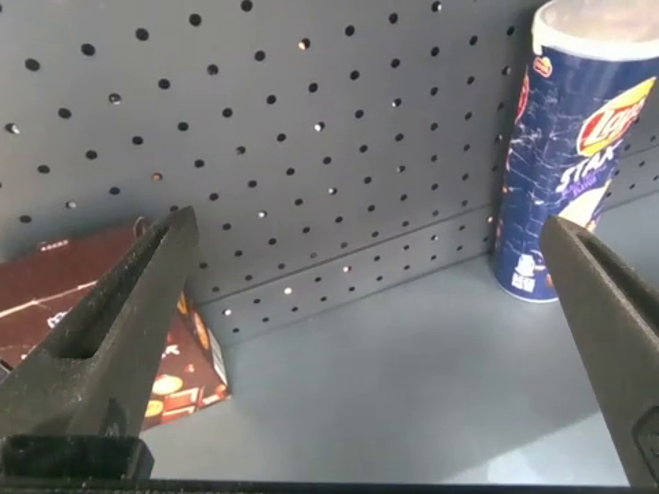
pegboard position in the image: (x=304, y=124)
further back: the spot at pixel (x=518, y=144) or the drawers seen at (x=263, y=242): Can't see any drawers.
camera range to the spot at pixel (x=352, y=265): 34 centimetres.
